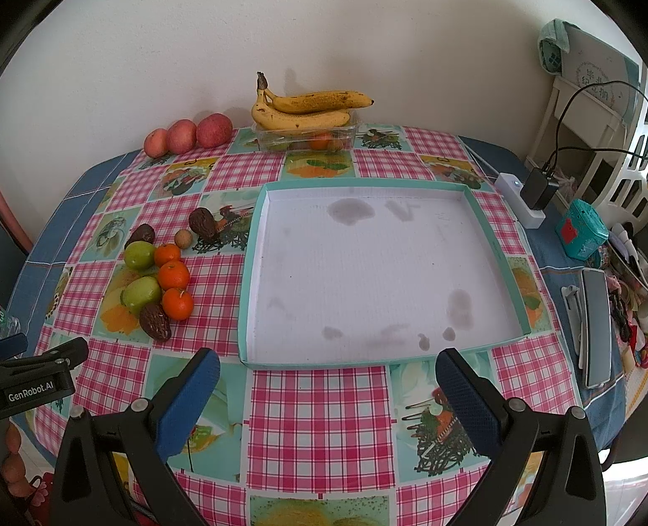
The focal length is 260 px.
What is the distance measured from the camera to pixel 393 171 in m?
0.388

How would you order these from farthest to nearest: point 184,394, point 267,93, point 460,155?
point 460,155 > point 267,93 > point 184,394

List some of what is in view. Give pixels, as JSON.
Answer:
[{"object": "clear container", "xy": [304, 137]}]

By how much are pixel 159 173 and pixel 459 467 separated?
645 mm

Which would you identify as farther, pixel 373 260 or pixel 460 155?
pixel 460 155

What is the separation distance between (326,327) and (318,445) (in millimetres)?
113

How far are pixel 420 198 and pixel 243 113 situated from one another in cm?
44.3

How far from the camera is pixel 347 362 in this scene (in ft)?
0.697

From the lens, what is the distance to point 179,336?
0.781 feet

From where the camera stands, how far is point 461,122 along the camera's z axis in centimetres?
49.4

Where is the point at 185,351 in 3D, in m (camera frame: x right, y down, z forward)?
(-0.145, 0.090, 0.228)

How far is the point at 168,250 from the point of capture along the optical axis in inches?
10.78

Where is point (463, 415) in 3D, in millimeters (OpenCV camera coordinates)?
(50, 54, 70)

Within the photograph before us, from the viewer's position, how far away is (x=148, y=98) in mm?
430

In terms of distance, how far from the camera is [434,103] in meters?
0.470

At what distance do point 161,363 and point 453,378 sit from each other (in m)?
0.267

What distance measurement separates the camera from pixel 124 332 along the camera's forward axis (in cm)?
23.5

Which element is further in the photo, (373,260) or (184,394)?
(373,260)
